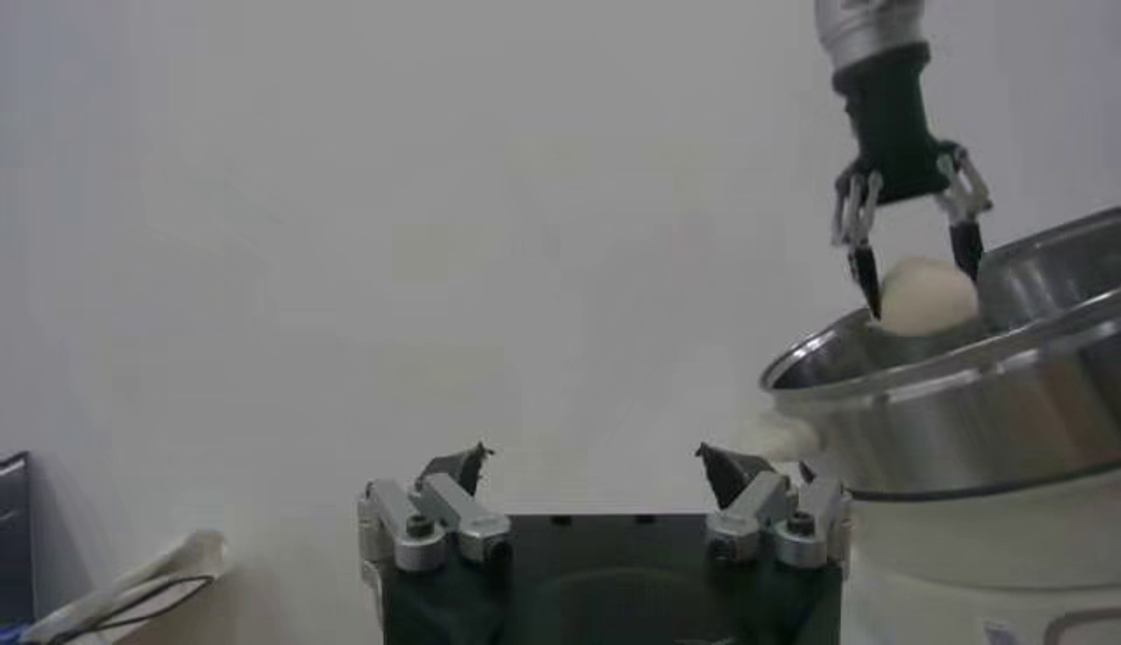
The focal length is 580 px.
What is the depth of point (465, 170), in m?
0.687
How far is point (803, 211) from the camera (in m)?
0.703
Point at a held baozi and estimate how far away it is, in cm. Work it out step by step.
Location: (927, 295)
Endpoints: (927, 258), (927, 335)
Span in pixels = 335 - 258 = 77 px
True span: about 5.7 cm
Distance = focal length * true span / span in pixels = 580 * 5.7 / 77 = 42.9 cm
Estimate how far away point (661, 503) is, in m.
0.706
